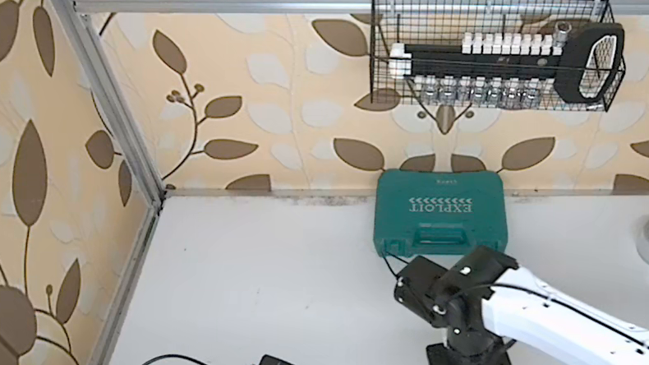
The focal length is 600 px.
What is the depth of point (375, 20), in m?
0.95
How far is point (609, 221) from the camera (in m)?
1.15
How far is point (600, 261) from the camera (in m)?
1.12
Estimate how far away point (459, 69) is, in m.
0.84
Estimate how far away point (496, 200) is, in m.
1.18
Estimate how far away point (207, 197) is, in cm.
123.0
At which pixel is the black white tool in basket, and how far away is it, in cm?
(586, 63), 85.2 cm
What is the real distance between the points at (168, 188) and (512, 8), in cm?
78.1
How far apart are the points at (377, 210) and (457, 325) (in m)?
0.56
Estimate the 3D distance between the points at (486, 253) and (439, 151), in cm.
56.9
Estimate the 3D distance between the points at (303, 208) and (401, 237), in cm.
24.5
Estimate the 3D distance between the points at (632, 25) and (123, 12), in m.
0.82
